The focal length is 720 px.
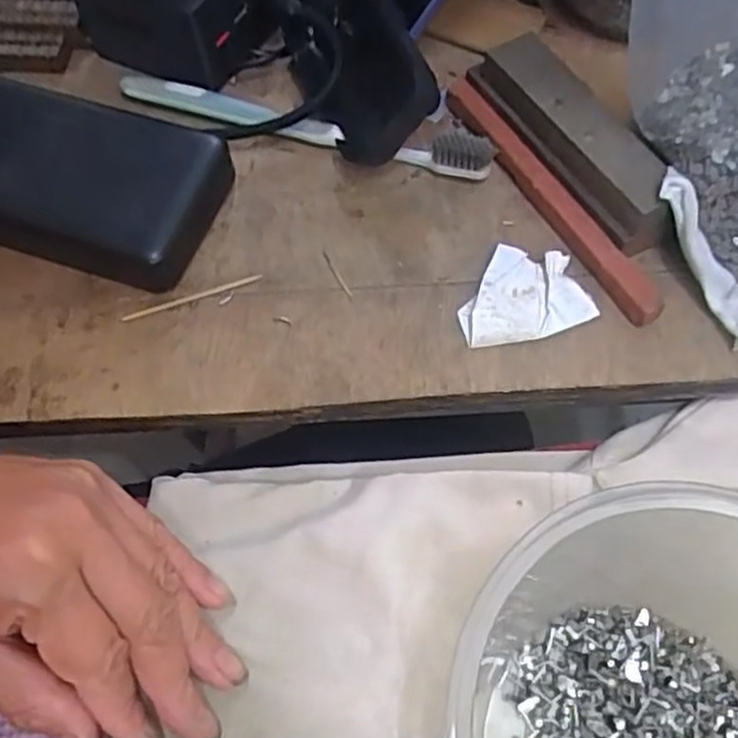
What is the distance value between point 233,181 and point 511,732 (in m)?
0.255

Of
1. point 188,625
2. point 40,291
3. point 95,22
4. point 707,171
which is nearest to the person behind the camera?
point 188,625

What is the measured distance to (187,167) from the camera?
310 millimetres

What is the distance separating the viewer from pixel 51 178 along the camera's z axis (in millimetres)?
300

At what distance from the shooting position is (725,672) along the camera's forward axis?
25.6cm

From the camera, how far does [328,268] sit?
1.016 ft

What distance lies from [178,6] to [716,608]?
333mm

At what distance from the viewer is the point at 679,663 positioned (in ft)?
0.840

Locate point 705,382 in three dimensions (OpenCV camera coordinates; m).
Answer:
(0.133, 0.005, 0.283)

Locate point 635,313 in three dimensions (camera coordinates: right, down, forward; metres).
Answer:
(0.108, -0.022, 0.291)

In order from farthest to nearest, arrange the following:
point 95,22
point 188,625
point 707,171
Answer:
point 95,22, point 707,171, point 188,625

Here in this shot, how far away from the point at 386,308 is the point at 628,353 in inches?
3.90

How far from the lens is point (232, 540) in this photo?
0.940 feet

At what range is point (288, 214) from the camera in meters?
0.326

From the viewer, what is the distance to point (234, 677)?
25.3 centimetres

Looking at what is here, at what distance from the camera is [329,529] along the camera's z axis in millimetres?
278

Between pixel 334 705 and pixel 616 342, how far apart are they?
0.175 m

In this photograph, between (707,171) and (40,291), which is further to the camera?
(40,291)

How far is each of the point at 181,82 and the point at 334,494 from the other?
213 mm

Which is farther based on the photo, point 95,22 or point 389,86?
point 95,22

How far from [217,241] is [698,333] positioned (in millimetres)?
208

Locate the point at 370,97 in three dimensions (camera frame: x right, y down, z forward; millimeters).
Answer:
(1, -122, 324)

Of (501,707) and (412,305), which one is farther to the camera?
(412,305)
